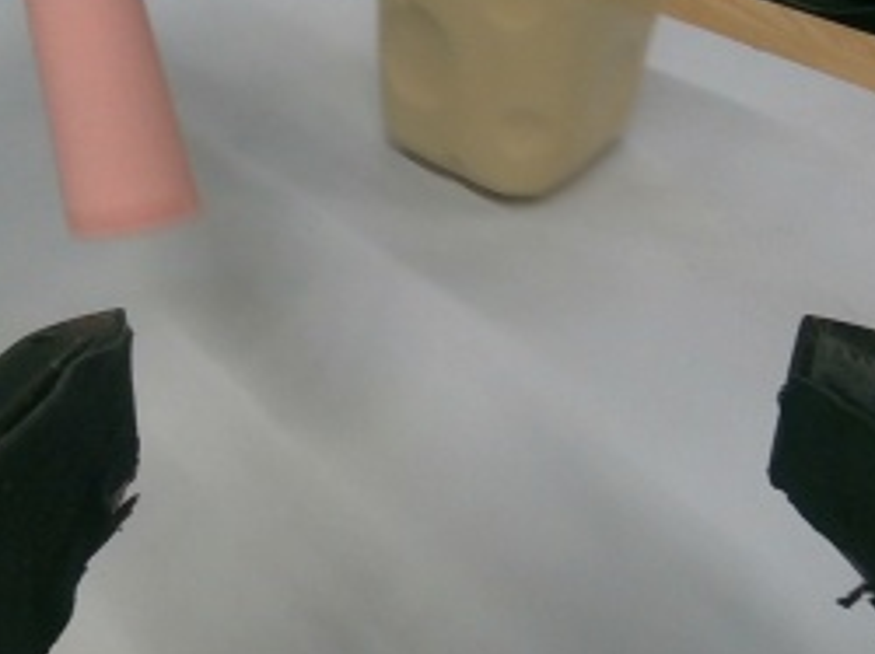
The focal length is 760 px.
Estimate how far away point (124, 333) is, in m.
0.09
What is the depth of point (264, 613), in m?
0.19
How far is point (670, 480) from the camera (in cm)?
20.9
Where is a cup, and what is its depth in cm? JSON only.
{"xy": [519, 33], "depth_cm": 23.5}
